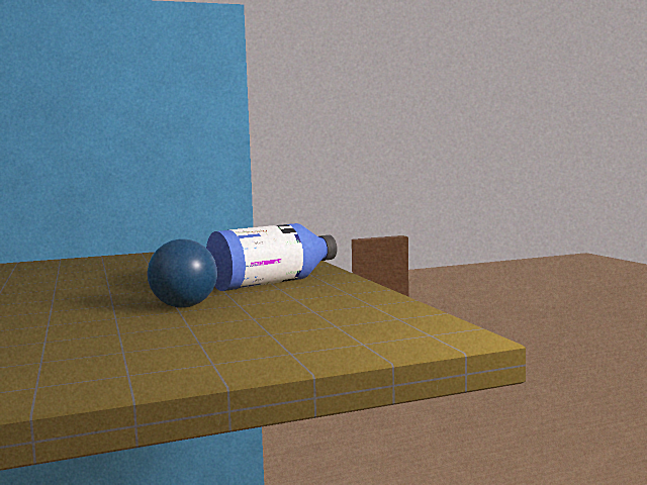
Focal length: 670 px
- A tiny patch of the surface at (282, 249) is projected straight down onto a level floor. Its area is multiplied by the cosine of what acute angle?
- 72°.
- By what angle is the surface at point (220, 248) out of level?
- 90°.
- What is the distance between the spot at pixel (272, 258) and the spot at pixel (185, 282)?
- 13 centimetres.
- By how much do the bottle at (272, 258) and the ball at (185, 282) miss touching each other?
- 3 centimetres.
